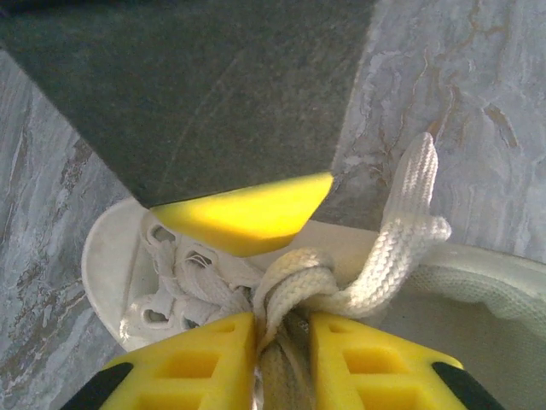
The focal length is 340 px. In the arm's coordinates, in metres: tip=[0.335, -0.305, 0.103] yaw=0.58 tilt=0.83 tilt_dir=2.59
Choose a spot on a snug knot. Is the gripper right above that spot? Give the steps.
Snug knot: at (294, 278)
Where the gripper would land: (281, 331)
Gap right in the image: about 0.007 m
Gap up in the image: about 0.014 m
Image right, in the arm's axes = (cos(yaw), sin(yaw)) = (cos(0.58), sin(0.58)) = (0.836, 0.548)
Image up, in the arm's axes = (-sin(yaw), cos(yaw)) = (-0.548, 0.836)
Move = gap right * image right + gap up * image up = 0.007 * (0.836, 0.548) + 0.014 * (-0.548, 0.836) = (-0.002, 0.016) m
Target = tip + move = (0.335, -0.305) + (-0.002, 0.016) = (0.333, -0.289) m
Distance to move = sqrt((-0.002)^2 + 0.016^2) = 0.016 m
Lined up (within 0.02 m)? 0.016 < 0.02, so yes
